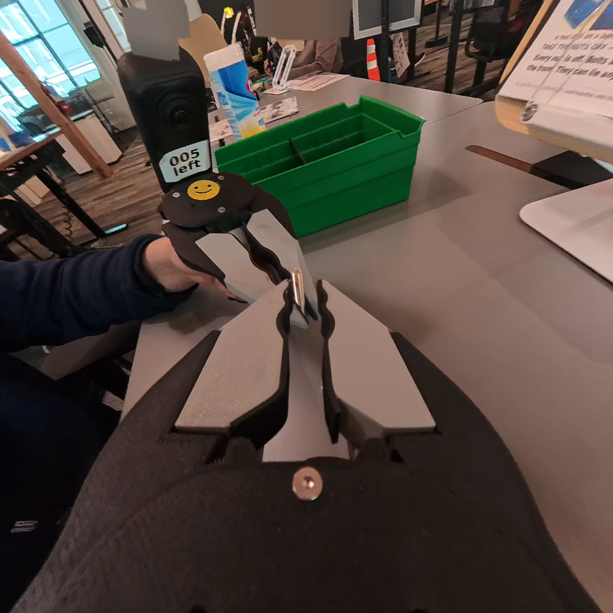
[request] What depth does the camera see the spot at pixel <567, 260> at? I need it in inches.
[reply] 10.1 in
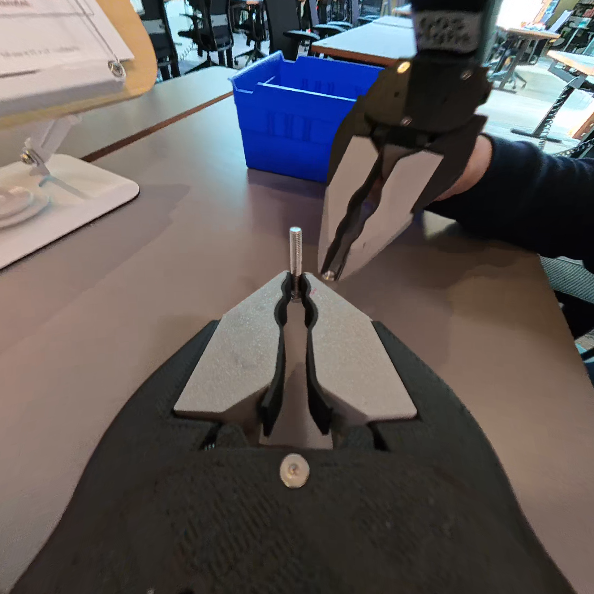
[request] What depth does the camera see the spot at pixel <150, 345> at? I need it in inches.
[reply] 7.3 in
